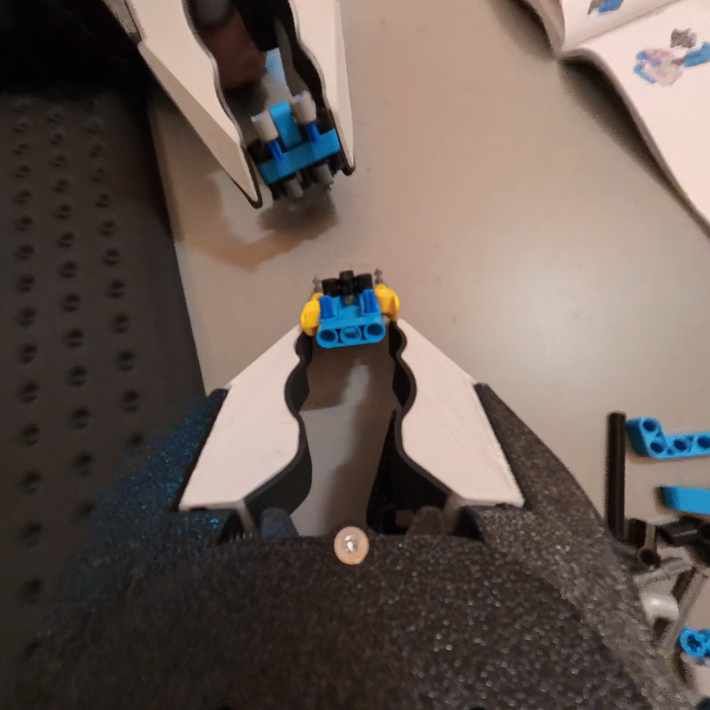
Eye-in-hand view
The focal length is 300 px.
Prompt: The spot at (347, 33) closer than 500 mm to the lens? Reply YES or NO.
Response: YES.

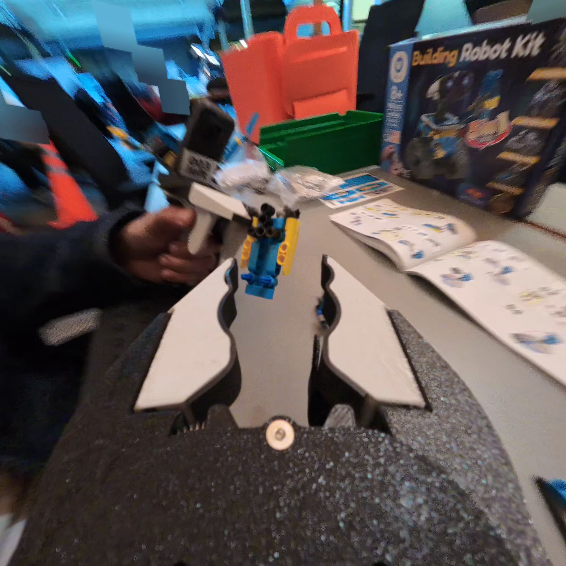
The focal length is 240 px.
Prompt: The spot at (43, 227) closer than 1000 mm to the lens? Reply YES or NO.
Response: NO.

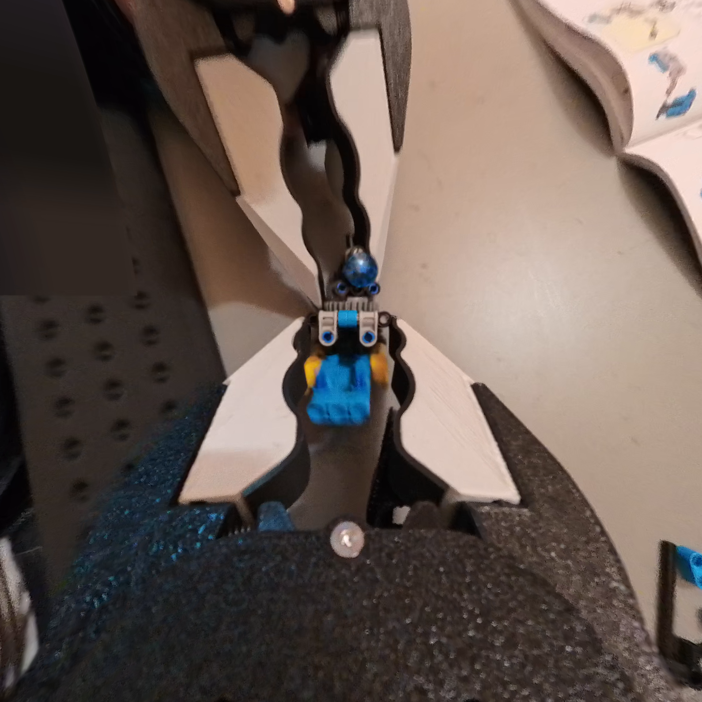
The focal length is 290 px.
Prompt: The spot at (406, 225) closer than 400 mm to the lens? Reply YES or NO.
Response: YES.

